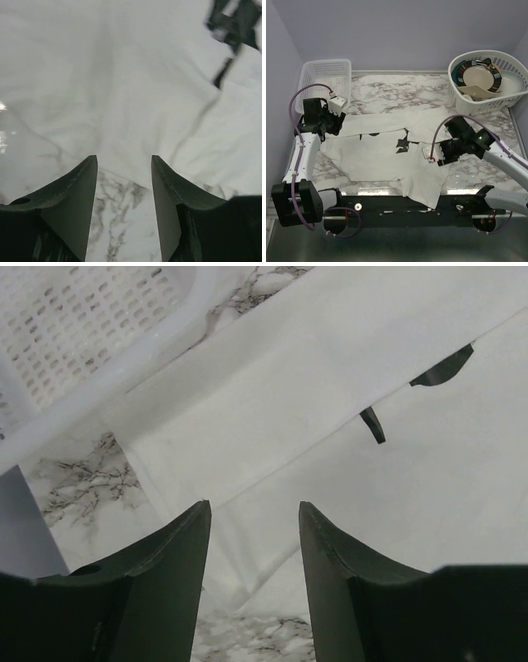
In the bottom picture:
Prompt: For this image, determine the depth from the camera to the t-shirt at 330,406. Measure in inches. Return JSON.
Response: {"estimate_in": 10.5}

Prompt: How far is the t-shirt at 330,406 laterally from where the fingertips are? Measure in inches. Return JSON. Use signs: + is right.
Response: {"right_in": 2.3}

